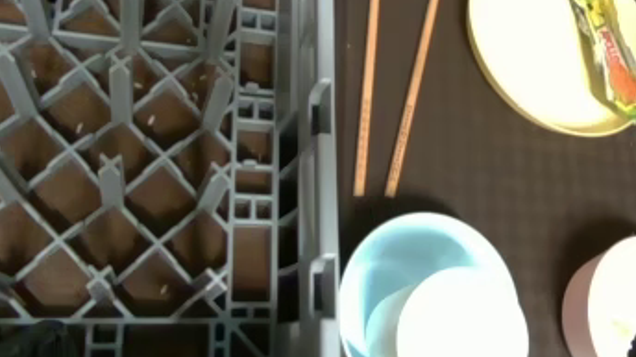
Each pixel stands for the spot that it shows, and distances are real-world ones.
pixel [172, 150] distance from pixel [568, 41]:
35 centimeters
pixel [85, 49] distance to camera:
39 centimeters
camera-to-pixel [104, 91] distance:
38 centimeters
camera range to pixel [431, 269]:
40 centimeters
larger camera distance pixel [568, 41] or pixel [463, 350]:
pixel [568, 41]
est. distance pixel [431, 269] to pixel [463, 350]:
9 centimeters
